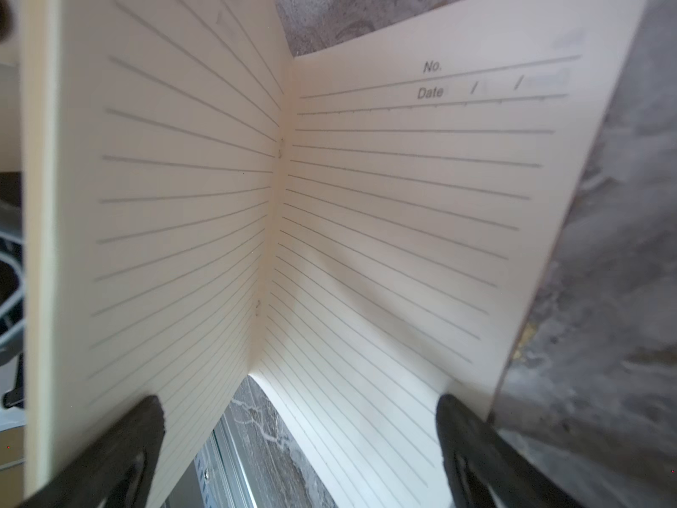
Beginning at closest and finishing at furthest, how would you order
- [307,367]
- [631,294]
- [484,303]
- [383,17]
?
[631,294]
[484,303]
[383,17]
[307,367]

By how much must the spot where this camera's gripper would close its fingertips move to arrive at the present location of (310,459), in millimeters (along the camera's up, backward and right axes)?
(-59, -66, -5)

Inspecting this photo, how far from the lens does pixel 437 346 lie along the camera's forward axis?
10.3 centimetres

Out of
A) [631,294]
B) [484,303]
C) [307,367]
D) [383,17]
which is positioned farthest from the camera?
[307,367]

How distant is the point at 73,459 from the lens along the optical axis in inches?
2.36

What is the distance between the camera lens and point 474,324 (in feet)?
0.313

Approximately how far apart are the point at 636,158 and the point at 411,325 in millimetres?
70

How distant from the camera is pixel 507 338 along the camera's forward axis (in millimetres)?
90

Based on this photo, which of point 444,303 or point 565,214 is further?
point 444,303

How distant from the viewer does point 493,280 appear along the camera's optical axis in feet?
0.301

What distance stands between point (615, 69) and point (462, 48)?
3.9 centimetres

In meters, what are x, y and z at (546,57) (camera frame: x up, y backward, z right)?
(0.048, -0.082, 0.054)

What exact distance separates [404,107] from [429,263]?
2.14 inches

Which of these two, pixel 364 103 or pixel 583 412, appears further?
pixel 364 103

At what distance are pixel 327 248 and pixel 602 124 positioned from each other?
9.9 cm

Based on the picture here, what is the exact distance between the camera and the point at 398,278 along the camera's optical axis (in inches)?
4.45

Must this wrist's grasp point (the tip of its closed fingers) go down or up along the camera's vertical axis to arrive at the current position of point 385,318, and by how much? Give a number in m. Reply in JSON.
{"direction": "up", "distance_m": 0.025}

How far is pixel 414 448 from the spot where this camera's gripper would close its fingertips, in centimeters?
4.6

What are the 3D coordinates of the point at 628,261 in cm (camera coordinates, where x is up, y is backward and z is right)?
(-0.2, -7.3, 6.4)

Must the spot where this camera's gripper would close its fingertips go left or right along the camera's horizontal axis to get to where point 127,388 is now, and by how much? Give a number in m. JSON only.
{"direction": "left", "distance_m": 0.046}

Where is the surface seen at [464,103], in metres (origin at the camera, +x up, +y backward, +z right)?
(0.044, -0.094, 0.039)

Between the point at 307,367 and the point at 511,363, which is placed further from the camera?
the point at 307,367

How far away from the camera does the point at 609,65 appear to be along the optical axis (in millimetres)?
74

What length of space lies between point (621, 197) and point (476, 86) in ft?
0.151

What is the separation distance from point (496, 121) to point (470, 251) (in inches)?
1.43

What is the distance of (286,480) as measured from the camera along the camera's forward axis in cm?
18.0

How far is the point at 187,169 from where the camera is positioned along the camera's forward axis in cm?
7.8
